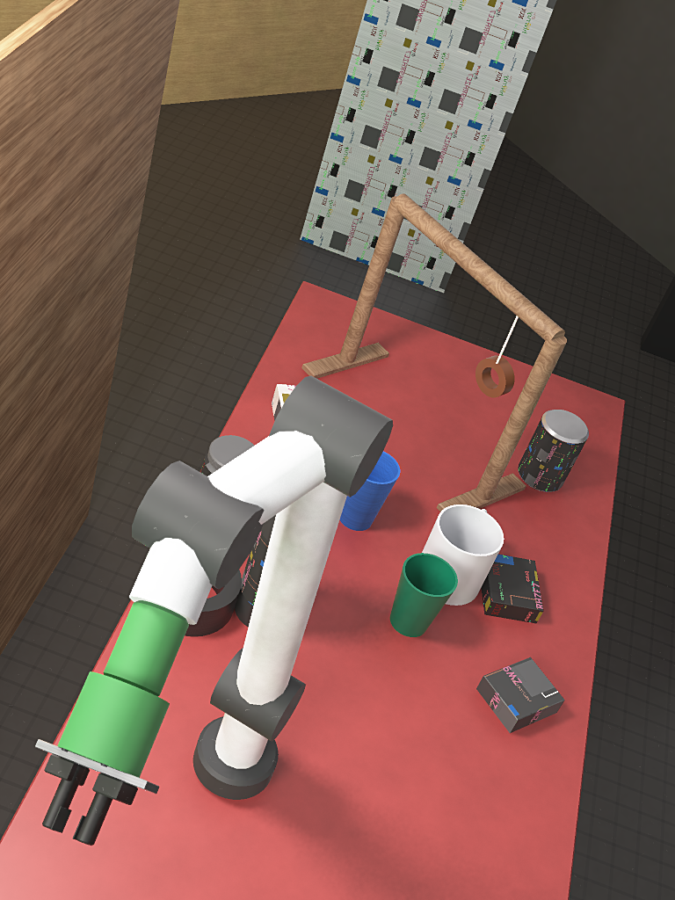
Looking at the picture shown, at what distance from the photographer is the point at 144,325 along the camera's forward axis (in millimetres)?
3141

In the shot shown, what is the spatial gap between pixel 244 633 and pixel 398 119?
2.159 m

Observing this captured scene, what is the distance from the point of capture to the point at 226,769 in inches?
51.77

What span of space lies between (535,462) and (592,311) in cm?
205.3

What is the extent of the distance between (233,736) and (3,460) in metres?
0.746

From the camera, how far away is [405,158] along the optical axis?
338.8 cm

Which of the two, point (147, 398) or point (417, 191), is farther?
point (417, 191)

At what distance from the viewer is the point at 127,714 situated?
2.774ft

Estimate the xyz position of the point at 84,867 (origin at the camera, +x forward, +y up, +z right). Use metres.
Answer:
(1.230, -0.421, -0.255)

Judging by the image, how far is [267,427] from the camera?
1.798 metres

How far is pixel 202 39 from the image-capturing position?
3945 millimetres

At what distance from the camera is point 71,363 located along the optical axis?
2.030m

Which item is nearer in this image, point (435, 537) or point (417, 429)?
point (435, 537)

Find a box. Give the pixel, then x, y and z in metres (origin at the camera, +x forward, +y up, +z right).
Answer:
(512, 590), at (1.640, -0.188, 0.236)

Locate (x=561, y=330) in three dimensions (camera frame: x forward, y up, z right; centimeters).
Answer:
(159.9, 15.7, 29.3)

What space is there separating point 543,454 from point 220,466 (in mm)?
531

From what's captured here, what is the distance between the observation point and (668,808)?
2438mm

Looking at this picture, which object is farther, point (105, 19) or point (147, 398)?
point (147, 398)
